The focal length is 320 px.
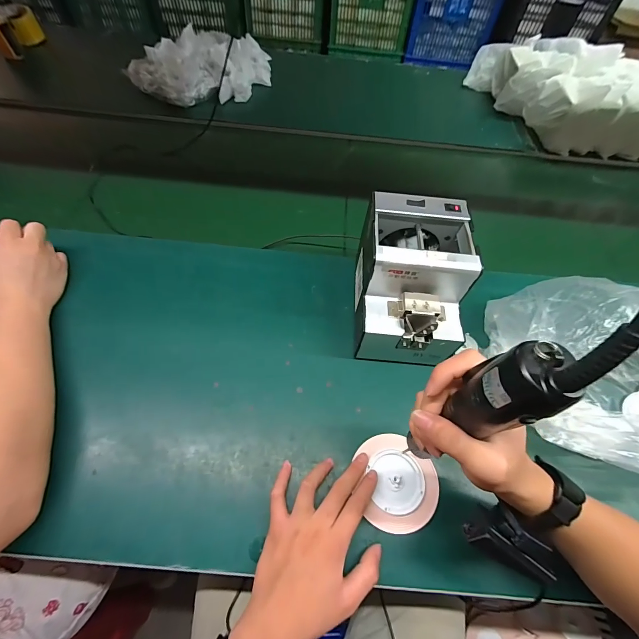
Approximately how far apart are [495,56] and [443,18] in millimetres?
1149

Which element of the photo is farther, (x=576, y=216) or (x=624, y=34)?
(x=624, y=34)

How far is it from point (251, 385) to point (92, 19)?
228.9 cm

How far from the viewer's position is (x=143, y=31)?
68.56 inches

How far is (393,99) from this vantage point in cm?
92.1

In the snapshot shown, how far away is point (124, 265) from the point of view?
50.7 cm

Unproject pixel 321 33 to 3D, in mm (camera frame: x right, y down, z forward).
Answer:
(8, -1591, 1788)

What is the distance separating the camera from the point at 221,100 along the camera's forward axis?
2.581 feet

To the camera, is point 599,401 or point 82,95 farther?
point 82,95

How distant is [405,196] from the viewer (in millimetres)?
415

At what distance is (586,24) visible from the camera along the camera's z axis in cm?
149.5

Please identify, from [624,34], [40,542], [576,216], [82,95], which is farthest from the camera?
[624,34]

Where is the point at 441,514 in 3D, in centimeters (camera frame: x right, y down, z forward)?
(13.7, 22.0, 36.3)

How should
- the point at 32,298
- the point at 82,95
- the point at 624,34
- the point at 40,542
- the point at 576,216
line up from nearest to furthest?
the point at 40,542 < the point at 32,298 < the point at 576,216 < the point at 82,95 < the point at 624,34

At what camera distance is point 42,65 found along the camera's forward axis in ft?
2.906

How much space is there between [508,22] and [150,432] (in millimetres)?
2322

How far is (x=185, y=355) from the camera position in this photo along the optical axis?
439 mm

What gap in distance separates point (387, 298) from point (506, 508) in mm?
244

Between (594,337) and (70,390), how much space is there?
601 millimetres

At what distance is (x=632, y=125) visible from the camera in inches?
28.18

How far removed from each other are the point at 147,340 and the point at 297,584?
0.340 m

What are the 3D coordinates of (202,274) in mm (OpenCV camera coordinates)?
(-180, -69, 496)

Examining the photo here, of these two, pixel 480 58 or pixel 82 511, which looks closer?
pixel 82 511
